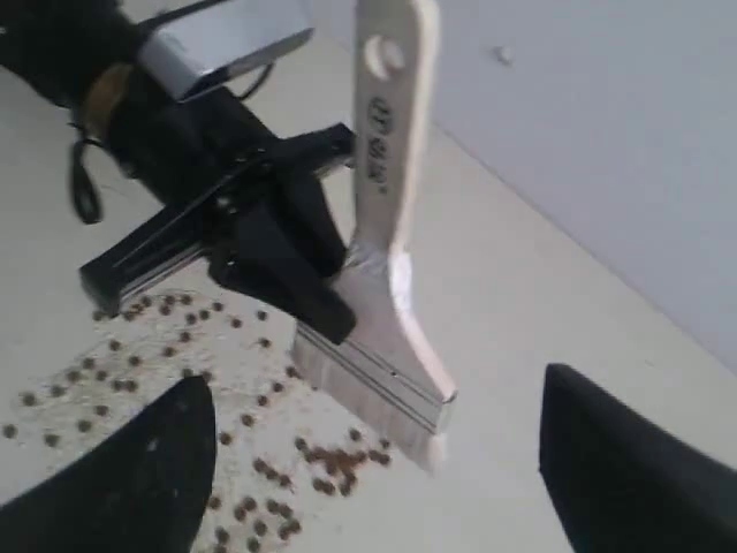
What's the z-distance of the point at x=420, y=475 from the camera? (Unit: mm)
433 millimeters.

How far into the scene is the point at x=375, y=317, counting from the camera? (Unit: mm)
211 millimeters.

depth check: the point at x=532, y=280 vs the point at x=179, y=304, which is farther
The point at x=532, y=280.

Depth reading at the point at x=32, y=224? (Unit: mm)
503 millimeters.

Compute the depth of the point at x=23, y=191 in camera coordinates. (Unit: mm)
520 millimeters.

